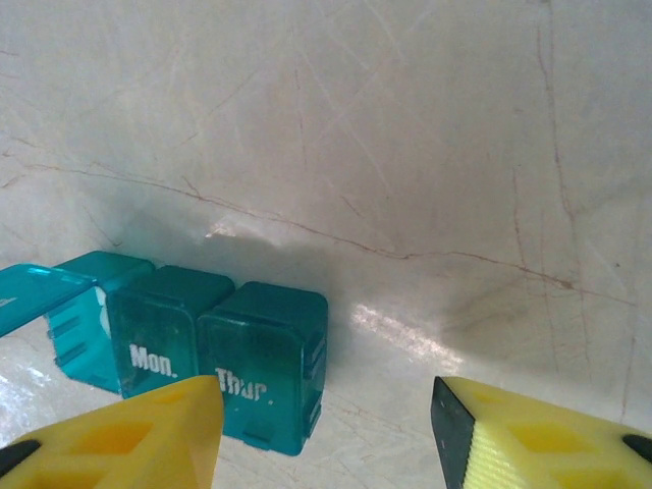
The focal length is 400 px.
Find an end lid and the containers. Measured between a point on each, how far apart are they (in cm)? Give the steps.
End lid: pixel (30, 291), depth ≈ 10.0 cm
Containers: pixel (219, 356), depth ≈ 10.0 cm
Gap across the image ≈ 5.1 cm
Depth gap = 10.0 − 10.0 = 0.0 cm
Distance = √(gap across the image² + depth gap²) = √(5.1² + 0.0²) = 5.1 cm
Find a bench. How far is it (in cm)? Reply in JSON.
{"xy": [406, 123], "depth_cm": 8.9}
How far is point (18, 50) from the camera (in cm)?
11.7
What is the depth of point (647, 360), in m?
0.089
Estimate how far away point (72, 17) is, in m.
0.108
